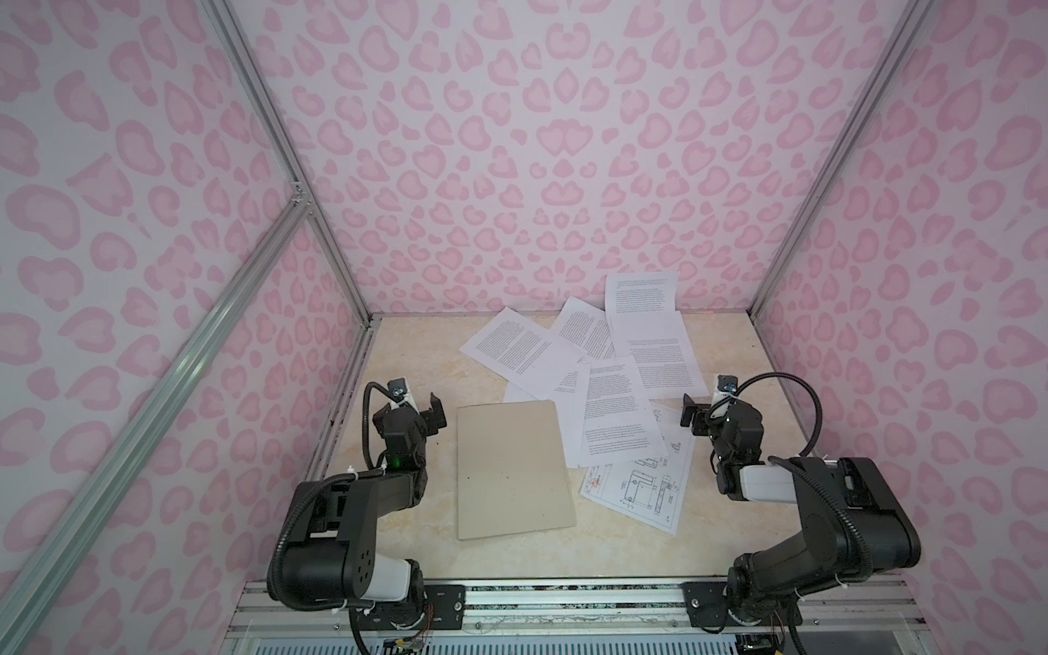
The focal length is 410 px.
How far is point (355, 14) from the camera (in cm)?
72.7
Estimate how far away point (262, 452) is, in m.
0.839
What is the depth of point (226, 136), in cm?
74.0
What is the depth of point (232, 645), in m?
0.724
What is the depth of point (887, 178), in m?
0.805
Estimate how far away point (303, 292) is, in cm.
98.0
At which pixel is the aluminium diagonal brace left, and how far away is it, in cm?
(119, 437), 54.5 cm
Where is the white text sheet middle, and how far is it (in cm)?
(577, 314), 123.4 cm
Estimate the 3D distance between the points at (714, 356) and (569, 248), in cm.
49.8
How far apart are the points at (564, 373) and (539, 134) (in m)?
0.573
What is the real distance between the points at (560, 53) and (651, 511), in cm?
92.9
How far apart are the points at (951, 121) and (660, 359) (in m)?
0.695
